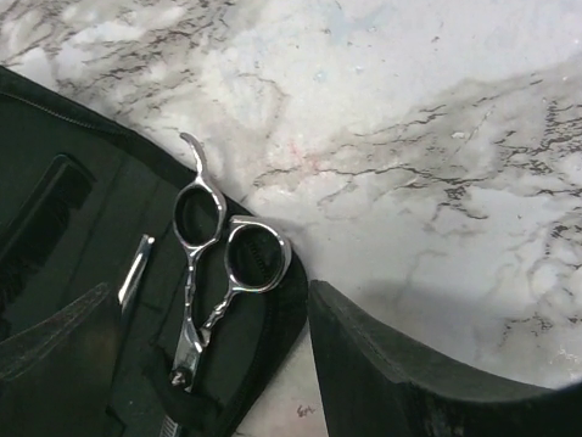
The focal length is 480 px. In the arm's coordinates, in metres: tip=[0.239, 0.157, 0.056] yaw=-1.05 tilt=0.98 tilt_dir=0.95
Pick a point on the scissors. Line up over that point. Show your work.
Scissors: at (195, 337)
Where the gripper would land: (265, 281)
Error right in the picture: about -0.031 m
Error up in the picture: about -0.025 m
Picture right, in the arm's axes = (cos(yaw), sin(yaw)) = (cos(-1.05), sin(-1.05)) = (0.498, -0.867)
Picture up, in the arm's axes = (-sin(yaw), cos(yaw)) = (0.867, 0.498)
Move = error right * picture right + error up * picture up = -0.031 * (0.498, -0.867) + (-0.025) * (0.867, 0.498) = (-0.037, 0.014) m
Goal = tip + move = (0.239, 0.157) + (-0.037, 0.014) = (0.202, 0.171) m
Distance to move = sqrt((-0.037)^2 + 0.014^2) = 0.040 m
Lined up before moving (within 0.02 m)? 0.040 >= 0.02, so no
